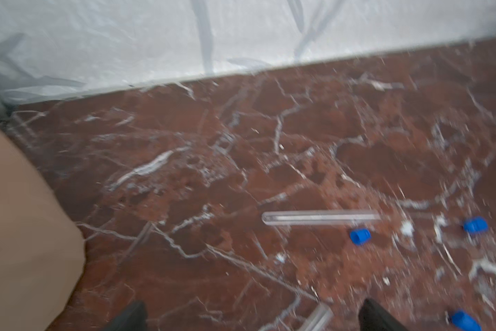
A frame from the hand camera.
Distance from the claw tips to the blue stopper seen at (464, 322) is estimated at 0.276 m.
